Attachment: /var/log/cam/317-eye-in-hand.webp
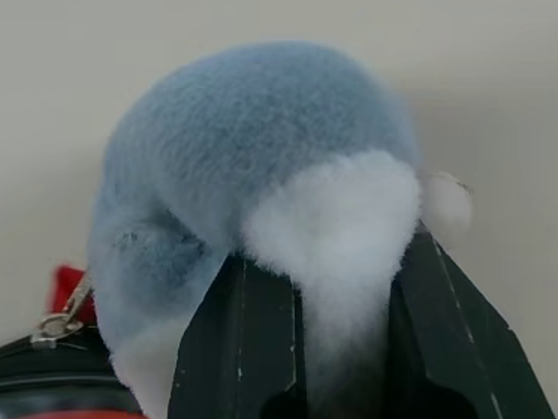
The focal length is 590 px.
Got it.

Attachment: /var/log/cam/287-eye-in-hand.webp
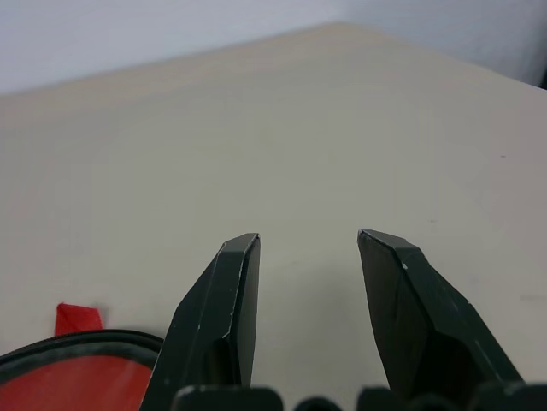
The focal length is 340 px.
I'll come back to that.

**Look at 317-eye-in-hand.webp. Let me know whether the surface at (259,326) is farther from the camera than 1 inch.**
Yes

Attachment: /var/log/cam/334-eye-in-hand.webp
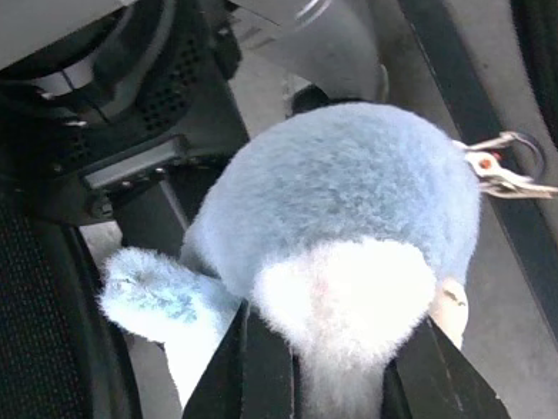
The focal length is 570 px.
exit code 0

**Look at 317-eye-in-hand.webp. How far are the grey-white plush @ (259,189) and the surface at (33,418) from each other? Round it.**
4 inches

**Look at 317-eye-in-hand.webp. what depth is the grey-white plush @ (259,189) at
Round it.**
3 inches

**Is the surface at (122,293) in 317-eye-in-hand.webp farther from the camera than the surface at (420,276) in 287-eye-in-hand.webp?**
Yes

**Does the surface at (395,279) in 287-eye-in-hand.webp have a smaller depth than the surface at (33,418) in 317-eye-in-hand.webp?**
Yes

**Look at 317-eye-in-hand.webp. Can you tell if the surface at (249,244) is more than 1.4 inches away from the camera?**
Yes

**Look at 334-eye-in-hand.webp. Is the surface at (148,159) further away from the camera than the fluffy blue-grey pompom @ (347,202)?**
Yes

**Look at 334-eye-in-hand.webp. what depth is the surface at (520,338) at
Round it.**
26 inches

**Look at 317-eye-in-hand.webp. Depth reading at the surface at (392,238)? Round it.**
3 inches

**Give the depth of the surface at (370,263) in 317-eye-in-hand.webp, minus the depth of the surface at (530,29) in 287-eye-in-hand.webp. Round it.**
-32 inches

